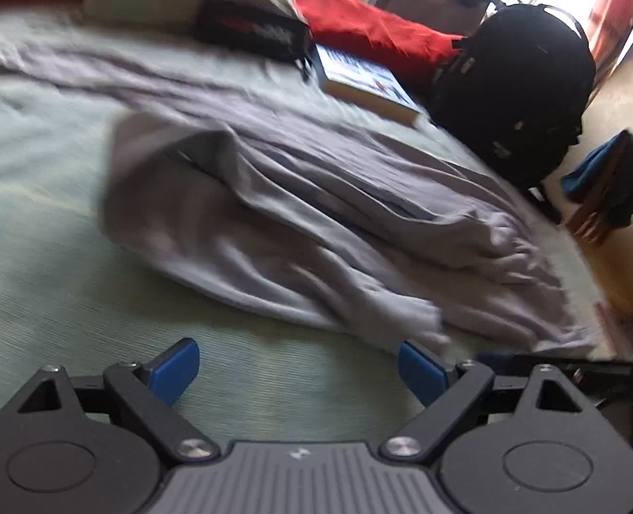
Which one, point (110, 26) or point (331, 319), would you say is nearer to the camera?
point (331, 319)

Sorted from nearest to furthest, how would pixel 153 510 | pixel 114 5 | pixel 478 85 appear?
pixel 153 510
pixel 114 5
pixel 478 85

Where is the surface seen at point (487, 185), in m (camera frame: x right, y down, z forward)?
(0.273, -0.113, 0.510)

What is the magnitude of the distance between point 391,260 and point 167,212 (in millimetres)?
172

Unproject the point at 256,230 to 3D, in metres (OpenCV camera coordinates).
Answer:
(-0.039, -0.017, 0.226)

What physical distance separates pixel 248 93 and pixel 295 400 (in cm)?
34.6

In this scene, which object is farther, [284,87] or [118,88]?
[284,87]

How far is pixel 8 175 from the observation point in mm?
171

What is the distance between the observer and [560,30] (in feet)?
1.727

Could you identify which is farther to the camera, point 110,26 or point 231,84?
point 110,26

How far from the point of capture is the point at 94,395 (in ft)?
0.262

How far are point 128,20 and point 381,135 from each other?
479 mm

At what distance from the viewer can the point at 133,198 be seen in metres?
0.172

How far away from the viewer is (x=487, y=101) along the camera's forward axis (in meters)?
0.656

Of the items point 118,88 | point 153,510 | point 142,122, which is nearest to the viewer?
point 153,510

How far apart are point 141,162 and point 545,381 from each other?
0.654 ft

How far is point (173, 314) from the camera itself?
6.76 inches

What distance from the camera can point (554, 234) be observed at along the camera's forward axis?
62.0cm

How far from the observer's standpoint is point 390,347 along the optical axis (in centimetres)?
21.1

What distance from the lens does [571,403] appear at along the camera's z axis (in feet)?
0.222

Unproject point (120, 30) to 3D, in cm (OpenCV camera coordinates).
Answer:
(-31.7, -37.7, 43.0)

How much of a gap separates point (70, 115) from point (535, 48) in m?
0.834

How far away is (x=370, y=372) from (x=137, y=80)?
1.218 ft
